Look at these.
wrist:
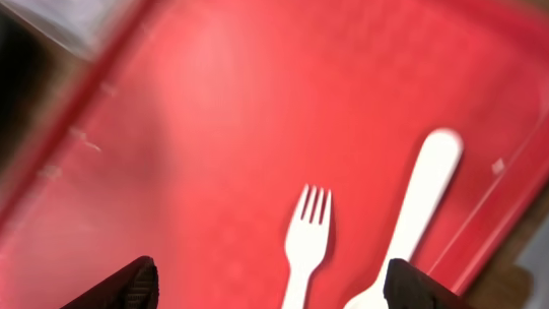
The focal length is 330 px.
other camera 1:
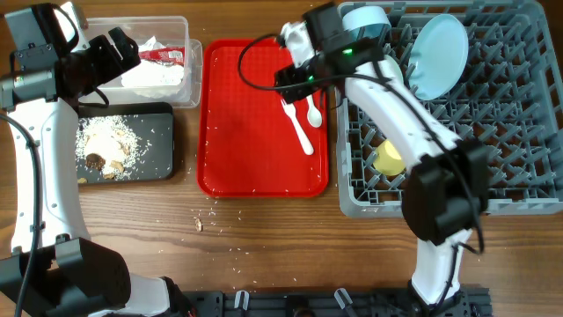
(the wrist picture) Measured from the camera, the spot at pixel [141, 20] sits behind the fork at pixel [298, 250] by 4.4 cm.
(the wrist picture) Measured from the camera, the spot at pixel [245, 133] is 23.2 cm away.
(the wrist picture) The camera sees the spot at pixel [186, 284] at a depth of 22.9 cm.
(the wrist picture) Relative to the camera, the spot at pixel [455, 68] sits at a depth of 21.0 cm.
